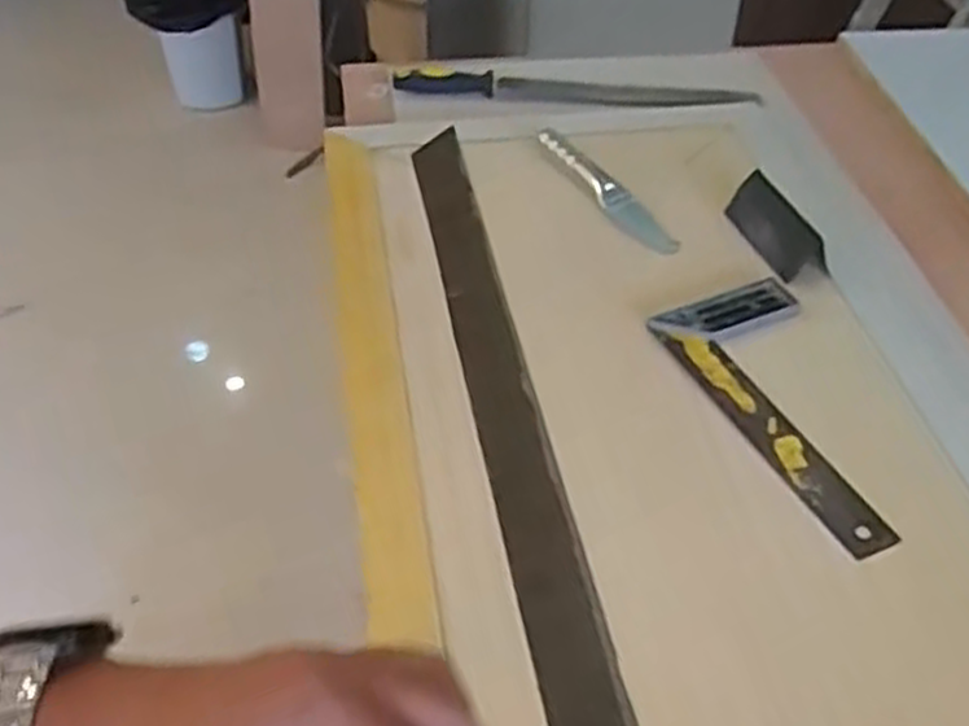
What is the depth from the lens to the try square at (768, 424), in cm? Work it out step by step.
Edges: (686, 304), (898, 541)
Real span across the view ~ 24.1 cm
Span in the image = sqrt((898 - 686)**2 + (541 - 304)**2) = 318 px
Focal length ~ 1000 px
Depth = focal length * real span / span in the image = 1000 * 24.1 / 318 = 75.8 cm
